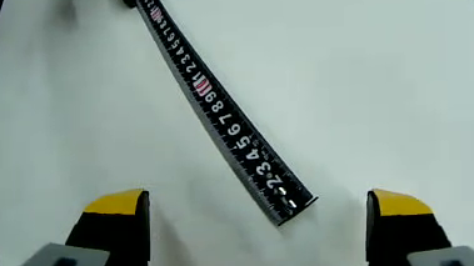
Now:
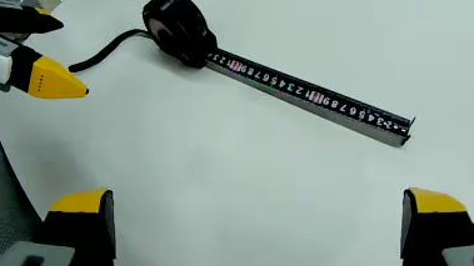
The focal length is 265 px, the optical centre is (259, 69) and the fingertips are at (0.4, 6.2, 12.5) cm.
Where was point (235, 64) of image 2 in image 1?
[156, 12]
